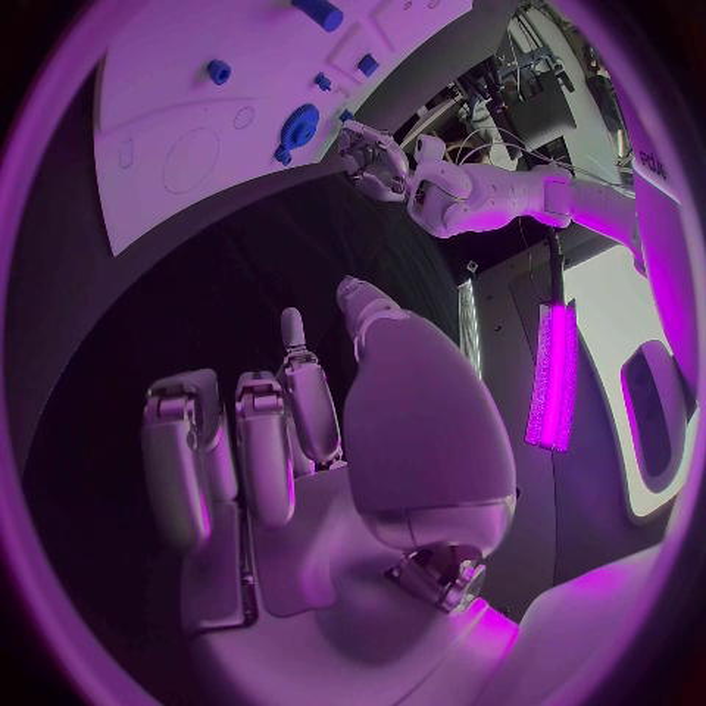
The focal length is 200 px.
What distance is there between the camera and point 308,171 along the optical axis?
0.379m

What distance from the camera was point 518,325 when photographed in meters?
1.639

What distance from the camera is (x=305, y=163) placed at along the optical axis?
32.0 centimetres

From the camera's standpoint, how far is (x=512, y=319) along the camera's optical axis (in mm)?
1731

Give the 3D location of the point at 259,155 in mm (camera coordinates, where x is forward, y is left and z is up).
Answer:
(200, 118, 212)

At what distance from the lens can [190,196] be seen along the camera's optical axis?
0.154 metres

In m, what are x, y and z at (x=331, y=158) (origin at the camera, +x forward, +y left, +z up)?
(0.407, 0.040, 0.391)

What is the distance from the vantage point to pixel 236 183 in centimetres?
20.8

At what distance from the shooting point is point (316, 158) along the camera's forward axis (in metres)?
0.334

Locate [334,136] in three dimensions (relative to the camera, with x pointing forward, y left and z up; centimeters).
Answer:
(30.2, 2.6, 34.2)

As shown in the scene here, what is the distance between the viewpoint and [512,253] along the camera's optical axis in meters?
2.145

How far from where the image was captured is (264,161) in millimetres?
217
